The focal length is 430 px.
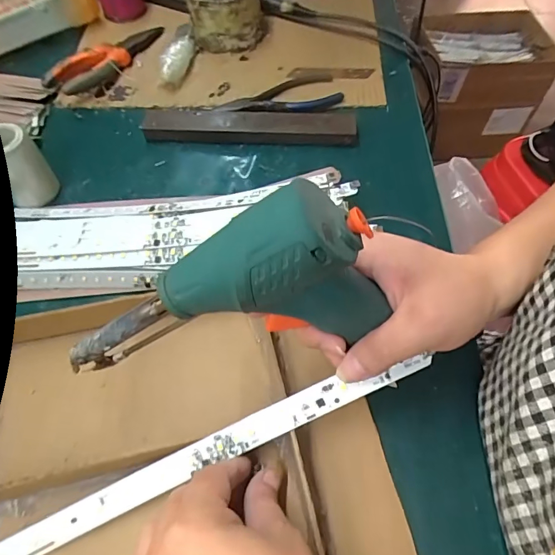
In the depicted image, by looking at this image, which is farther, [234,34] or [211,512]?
[234,34]

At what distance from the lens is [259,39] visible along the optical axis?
51.5cm

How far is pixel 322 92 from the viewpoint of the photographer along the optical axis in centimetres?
45.4

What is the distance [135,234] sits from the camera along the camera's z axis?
341mm

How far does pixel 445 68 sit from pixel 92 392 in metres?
1.240

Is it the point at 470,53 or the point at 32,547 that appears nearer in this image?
the point at 32,547

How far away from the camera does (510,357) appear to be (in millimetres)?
237

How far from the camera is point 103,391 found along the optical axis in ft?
0.995

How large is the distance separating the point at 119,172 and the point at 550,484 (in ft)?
1.359

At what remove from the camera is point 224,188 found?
0.404 m

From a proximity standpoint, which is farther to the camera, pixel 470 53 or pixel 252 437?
pixel 470 53

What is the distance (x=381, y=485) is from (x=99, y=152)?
0.398 meters

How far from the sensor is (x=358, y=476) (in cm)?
26.5

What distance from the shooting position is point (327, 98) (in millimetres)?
449

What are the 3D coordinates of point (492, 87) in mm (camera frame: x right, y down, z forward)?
(601, -531, 1191)

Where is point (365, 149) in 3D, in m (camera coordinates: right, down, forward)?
(0.086, -0.125, 0.418)

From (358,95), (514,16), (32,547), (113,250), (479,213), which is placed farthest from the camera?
(514,16)

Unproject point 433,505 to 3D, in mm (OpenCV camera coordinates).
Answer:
(95, 139, 260)

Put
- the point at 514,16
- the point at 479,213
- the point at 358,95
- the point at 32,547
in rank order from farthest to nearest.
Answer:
the point at 514,16 → the point at 479,213 → the point at 358,95 → the point at 32,547

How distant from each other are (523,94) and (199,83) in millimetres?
1129

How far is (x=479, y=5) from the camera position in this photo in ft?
7.197

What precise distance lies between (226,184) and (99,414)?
22.7cm
